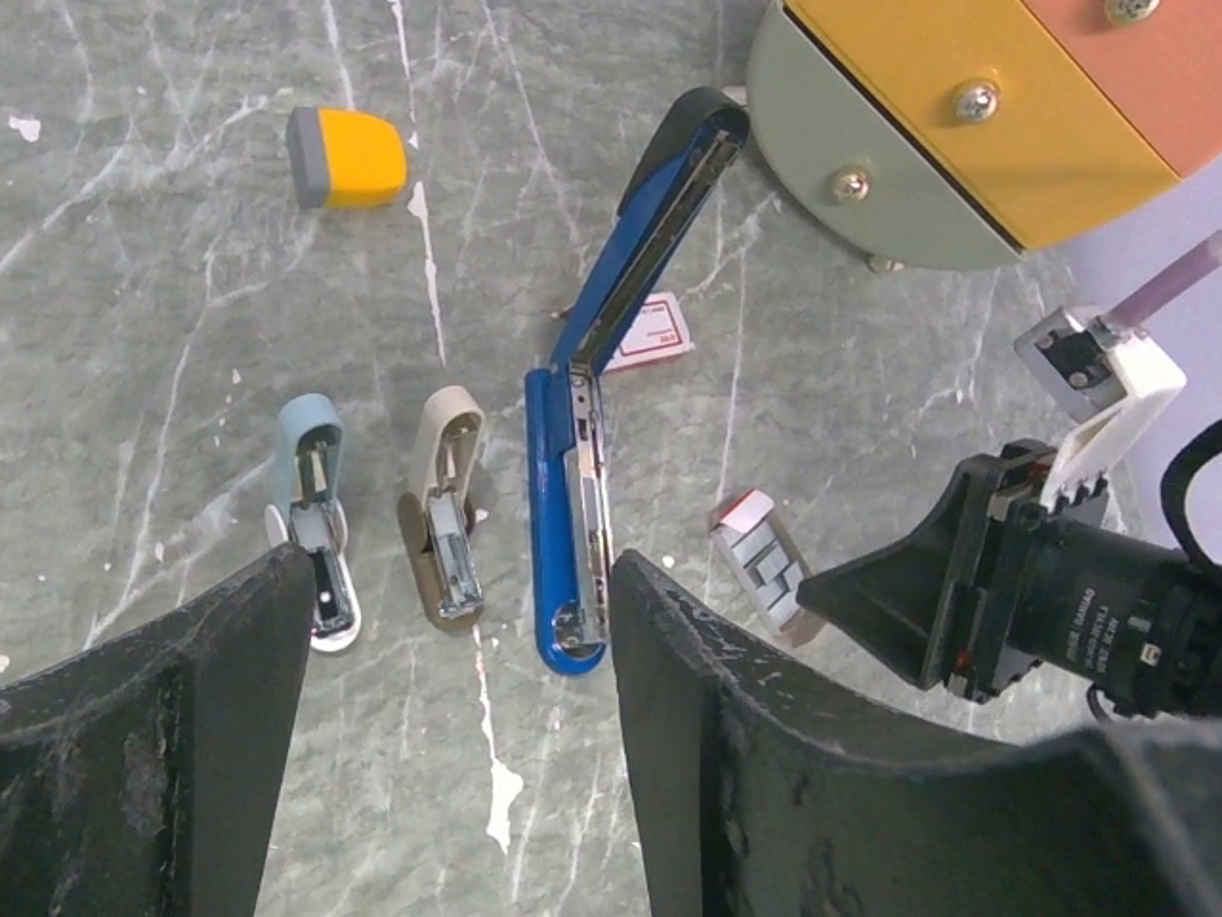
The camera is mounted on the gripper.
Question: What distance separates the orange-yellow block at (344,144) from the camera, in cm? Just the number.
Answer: 38.8

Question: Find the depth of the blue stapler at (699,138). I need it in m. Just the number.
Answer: 0.322

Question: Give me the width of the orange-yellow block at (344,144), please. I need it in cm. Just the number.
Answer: 5.5

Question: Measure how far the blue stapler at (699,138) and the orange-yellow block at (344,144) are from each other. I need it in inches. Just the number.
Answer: 6.5

